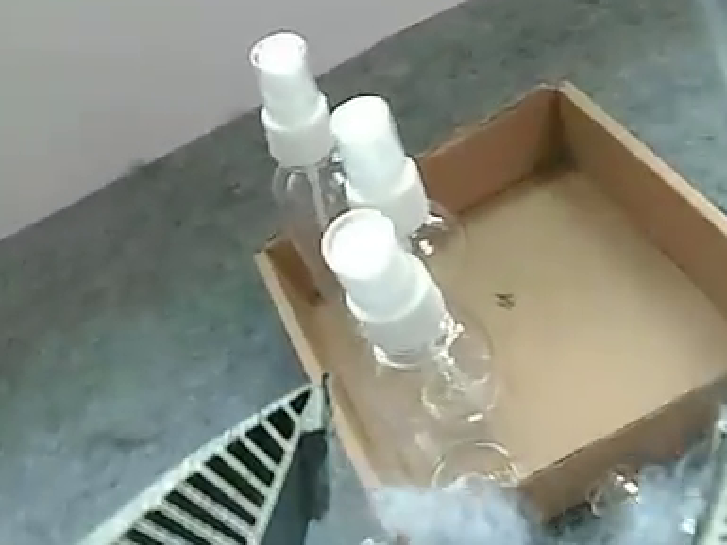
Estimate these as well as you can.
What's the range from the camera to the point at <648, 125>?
0.401m

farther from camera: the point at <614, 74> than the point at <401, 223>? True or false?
True

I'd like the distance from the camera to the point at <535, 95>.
0.372m

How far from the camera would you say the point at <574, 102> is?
0.364m

